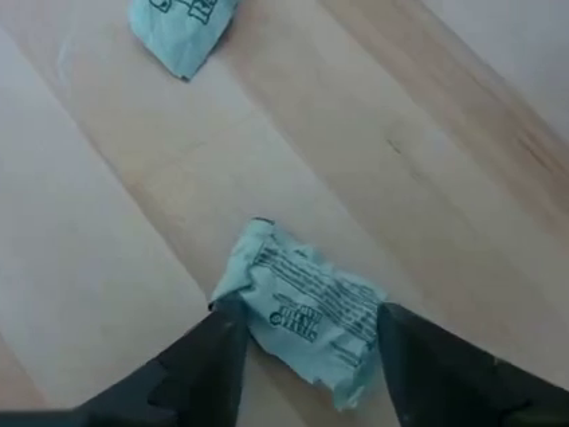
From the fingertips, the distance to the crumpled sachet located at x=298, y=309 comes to 8 mm.
